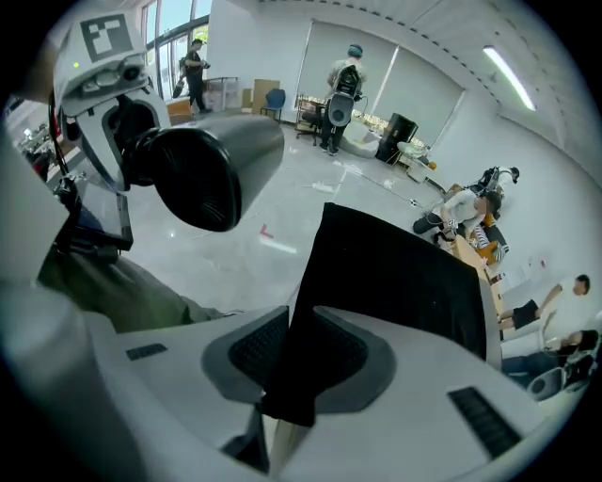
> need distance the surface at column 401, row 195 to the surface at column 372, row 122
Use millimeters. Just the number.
2144
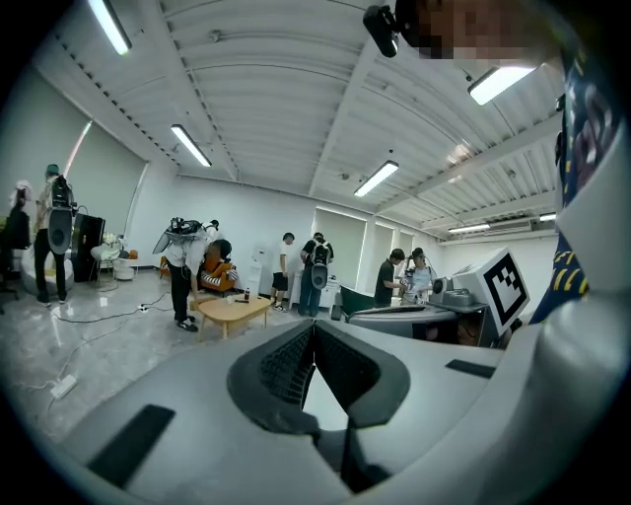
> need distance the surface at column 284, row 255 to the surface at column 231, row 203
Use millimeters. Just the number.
2068
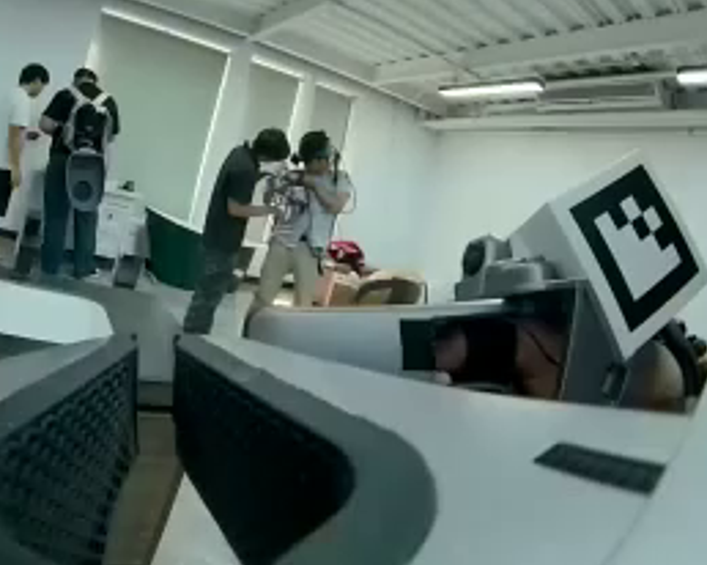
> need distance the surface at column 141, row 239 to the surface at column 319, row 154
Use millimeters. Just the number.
2279
